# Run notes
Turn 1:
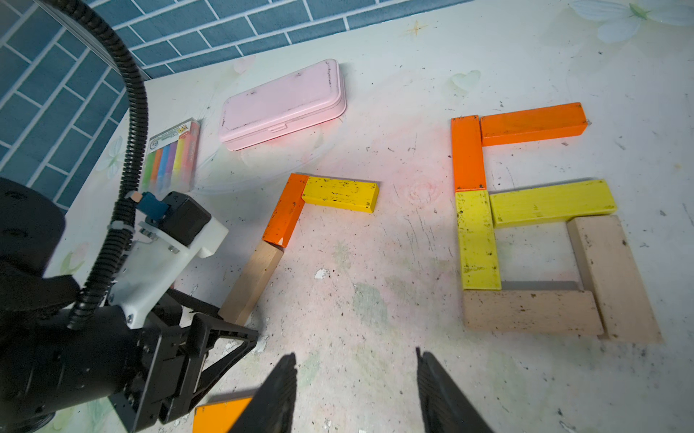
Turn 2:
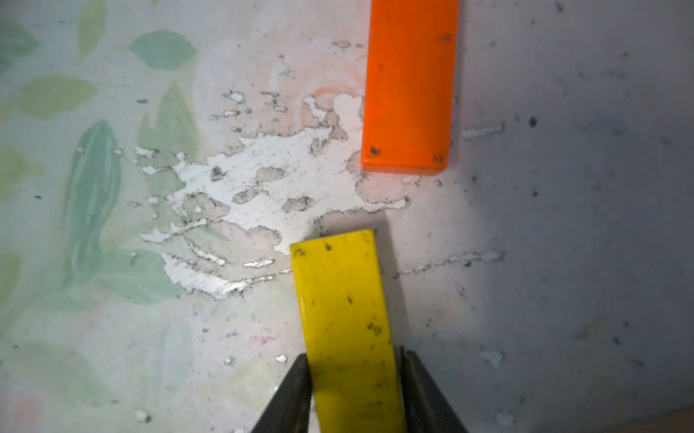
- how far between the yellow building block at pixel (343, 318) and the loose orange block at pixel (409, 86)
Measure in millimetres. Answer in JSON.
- {"result_mm": 75}
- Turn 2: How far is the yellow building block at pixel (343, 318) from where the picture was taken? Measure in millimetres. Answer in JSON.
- {"result_mm": 83}
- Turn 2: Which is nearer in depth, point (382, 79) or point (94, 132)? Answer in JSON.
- {"result": "point (382, 79)"}
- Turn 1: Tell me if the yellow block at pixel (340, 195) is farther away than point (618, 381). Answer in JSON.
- {"result": true}
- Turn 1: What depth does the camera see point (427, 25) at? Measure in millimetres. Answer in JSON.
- {"result_mm": 372}
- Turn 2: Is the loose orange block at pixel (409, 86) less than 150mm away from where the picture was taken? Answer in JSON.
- {"result": true}
